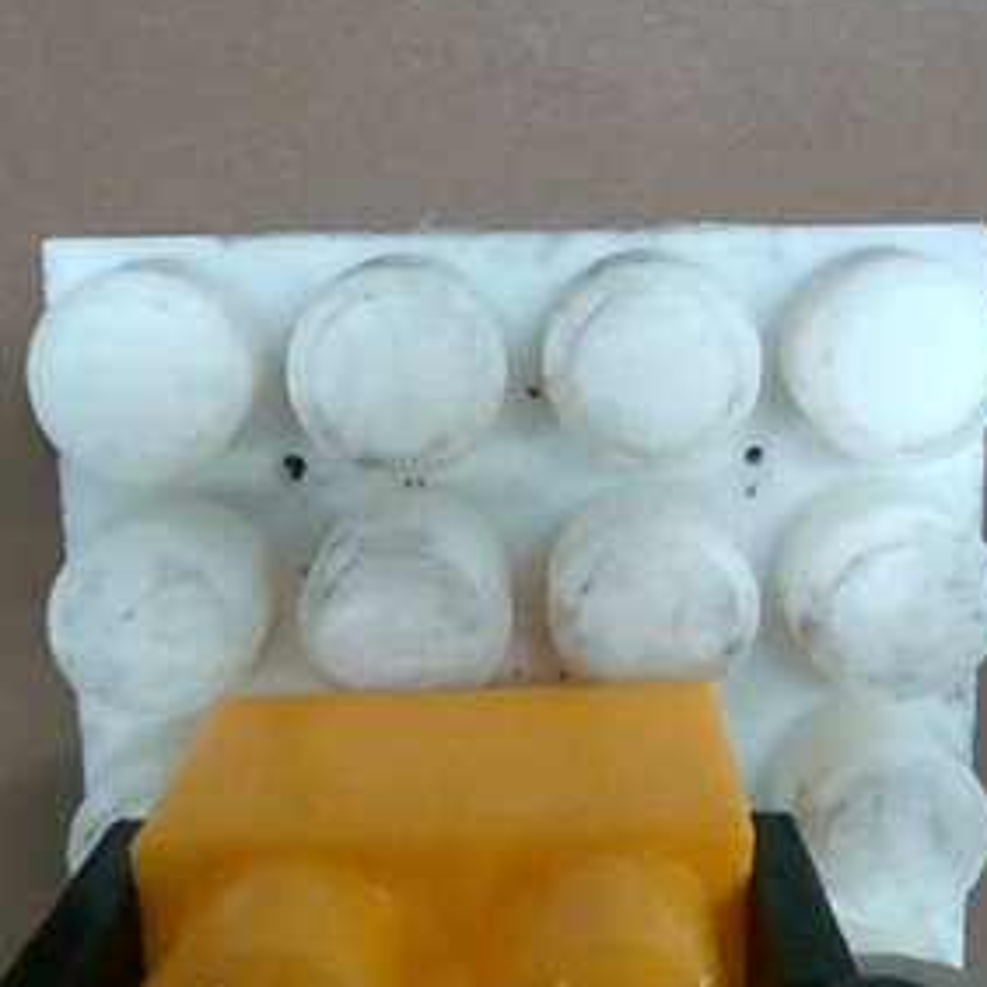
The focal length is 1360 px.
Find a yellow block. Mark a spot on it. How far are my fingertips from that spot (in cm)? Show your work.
Where the fingertips would meet: pixel (457, 874), depth ≈ 16.4 cm
Yellow block: pixel (428, 897), depth ≈ 13.4 cm
Ahead = object depth − fingertip depth = 13.4 − 16.4 = -3.0 cm
Right of the fingertips ≈ -0.1 cm
Down from the fingertips ≈ -0.9 cm
Straight-line distance = √(ahead² + right² + down²) = √((-3.0)² + (-0.1)² + (-0.9)²) = 3.1 cm
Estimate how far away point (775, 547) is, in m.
0.181
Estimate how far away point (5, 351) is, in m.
0.184
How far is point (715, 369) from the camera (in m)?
0.164
